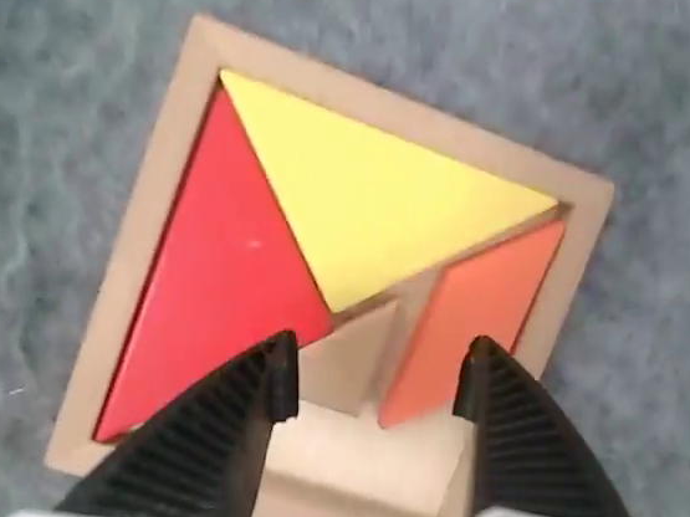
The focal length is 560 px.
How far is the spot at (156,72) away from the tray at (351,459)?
0.120 metres
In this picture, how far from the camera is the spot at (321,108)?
0.145 metres
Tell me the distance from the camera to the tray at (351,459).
0.163 metres
